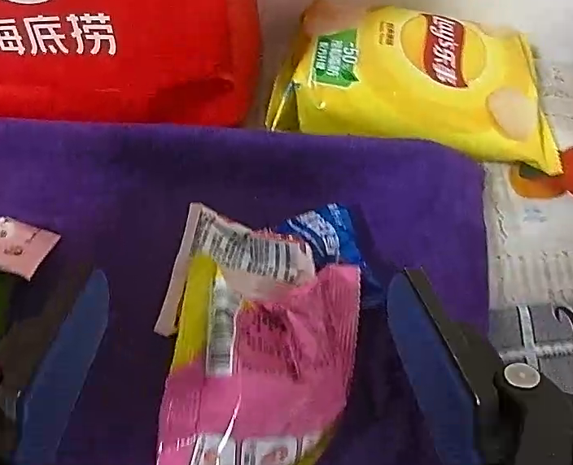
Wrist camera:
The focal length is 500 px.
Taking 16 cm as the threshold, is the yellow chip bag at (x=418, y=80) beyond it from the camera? Yep
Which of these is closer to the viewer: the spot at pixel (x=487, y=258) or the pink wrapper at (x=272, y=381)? When the spot at pixel (x=487, y=258) and the pink wrapper at (x=272, y=381) are compared by distance to the camera, the closer is the pink wrapper at (x=272, y=381).
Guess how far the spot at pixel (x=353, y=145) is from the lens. The camera is separated from the spot at pixel (x=353, y=145) by 27.2 cm.
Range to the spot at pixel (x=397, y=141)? The depth of the spot at pixel (x=397, y=141) is 27.1 cm.
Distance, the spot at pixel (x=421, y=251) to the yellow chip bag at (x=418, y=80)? The straight-line distance between the spot at pixel (x=421, y=251) and the yellow chip bag at (x=418, y=80) is 11.0 cm.
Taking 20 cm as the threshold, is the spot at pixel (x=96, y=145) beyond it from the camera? Yep
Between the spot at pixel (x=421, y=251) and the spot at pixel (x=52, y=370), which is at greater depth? In this photo, of the spot at pixel (x=421, y=251) and the spot at pixel (x=52, y=370), the more distant one is the spot at pixel (x=421, y=251).
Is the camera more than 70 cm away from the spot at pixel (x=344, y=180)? Nope
